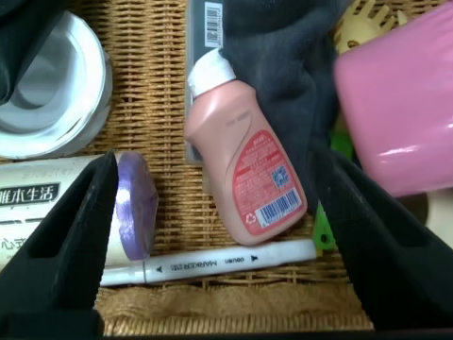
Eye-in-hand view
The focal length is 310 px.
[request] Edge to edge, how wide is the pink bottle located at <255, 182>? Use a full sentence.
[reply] A grasp on the pink bottle located at <255, 182> requires a jaw opening of about 4.4cm.
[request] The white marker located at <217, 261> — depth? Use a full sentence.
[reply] From the lens, the white marker located at <217, 261> is about 19.3cm away.
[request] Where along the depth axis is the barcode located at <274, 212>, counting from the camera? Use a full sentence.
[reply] The image puts the barcode located at <274, 212> at a depth of 18.0cm.
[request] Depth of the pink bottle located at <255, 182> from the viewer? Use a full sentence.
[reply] In camera coordinates, the pink bottle located at <255, 182> has a depth of 17.8cm.
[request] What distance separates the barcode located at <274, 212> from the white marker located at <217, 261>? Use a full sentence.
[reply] The barcode located at <274, 212> and the white marker located at <217, 261> sit about 4.8cm from each other.
